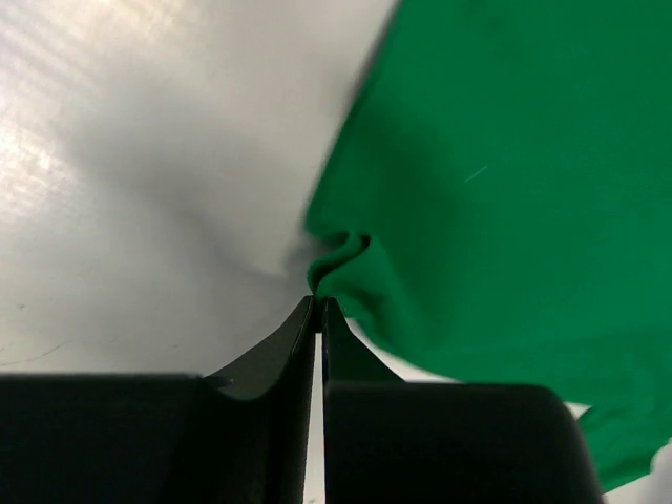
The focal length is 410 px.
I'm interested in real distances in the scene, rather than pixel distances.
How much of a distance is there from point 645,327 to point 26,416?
1.069ft

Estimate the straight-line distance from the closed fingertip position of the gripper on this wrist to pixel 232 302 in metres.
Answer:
0.037

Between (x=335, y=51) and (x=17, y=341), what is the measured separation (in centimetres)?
14.6

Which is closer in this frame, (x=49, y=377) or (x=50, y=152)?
(x=49, y=377)

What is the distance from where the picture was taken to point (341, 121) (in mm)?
154

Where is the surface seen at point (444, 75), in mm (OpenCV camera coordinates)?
(42, -69, 156)

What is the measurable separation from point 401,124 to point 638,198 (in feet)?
0.475

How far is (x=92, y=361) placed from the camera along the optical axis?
5.83 inches

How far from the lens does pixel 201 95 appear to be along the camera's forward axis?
0.131 metres

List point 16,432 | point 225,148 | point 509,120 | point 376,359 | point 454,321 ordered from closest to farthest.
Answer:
point 16,432 < point 376,359 < point 225,148 < point 509,120 < point 454,321

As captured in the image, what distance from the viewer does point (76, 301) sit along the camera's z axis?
13.8 cm

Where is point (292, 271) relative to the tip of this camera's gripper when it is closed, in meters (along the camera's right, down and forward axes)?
(-0.011, -0.011, 0.020)

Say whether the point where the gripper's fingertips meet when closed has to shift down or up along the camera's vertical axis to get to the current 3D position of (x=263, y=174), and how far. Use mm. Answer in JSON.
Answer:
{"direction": "up", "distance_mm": 47}

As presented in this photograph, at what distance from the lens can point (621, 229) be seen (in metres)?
0.218

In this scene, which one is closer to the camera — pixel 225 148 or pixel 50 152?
pixel 50 152

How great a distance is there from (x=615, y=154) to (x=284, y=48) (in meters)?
0.165

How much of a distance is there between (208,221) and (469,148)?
0.109 meters

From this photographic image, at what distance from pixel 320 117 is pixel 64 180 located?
3.38 inches

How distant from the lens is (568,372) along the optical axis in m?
0.262

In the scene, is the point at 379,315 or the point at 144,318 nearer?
the point at 144,318

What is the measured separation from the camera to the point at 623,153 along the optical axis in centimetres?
19.7

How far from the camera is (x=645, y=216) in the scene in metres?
0.220

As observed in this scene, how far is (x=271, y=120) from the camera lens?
143 millimetres

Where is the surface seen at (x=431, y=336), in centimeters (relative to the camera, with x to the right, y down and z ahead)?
(4.9, 4.2, 20.9)

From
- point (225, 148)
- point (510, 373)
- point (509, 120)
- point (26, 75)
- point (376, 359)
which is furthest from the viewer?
point (510, 373)

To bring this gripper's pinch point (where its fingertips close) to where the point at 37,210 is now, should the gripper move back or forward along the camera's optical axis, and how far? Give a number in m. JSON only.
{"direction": "back", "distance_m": 0.026}

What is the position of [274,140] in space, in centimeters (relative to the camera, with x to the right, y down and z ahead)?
(-2.1, -4.1, 14.6)
